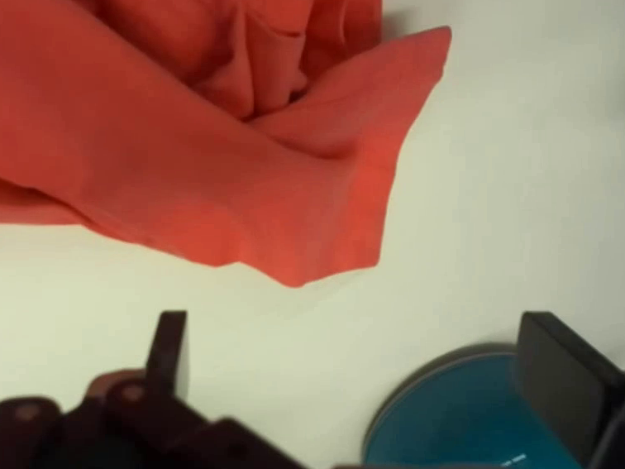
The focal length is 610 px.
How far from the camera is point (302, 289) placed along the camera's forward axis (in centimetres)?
27.5

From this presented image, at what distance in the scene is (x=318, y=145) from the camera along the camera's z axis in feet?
0.690

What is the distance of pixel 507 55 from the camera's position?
0.847 feet

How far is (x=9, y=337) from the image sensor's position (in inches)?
9.38

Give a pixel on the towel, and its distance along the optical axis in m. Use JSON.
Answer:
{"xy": [71, 122], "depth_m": 0.183}

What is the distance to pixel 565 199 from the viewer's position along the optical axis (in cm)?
30.0

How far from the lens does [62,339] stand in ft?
0.809

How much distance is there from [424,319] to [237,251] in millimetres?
126

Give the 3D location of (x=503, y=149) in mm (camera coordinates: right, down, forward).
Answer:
(81, -36, 277)

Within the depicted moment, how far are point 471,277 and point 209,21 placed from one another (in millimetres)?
183

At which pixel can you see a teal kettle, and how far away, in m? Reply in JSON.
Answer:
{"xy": [467, 421], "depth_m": 0.308}

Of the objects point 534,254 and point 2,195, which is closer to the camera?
point 2,195

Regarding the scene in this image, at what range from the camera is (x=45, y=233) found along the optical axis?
0.225m

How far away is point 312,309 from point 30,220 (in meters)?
0.131

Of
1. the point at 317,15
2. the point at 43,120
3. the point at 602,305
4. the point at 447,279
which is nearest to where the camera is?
the point at 43,120

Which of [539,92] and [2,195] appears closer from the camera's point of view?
[2,195]

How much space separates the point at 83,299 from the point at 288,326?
0.308 ft

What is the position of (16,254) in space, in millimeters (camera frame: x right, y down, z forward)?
(-116, 8, 225)

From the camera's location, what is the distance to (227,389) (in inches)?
11.26
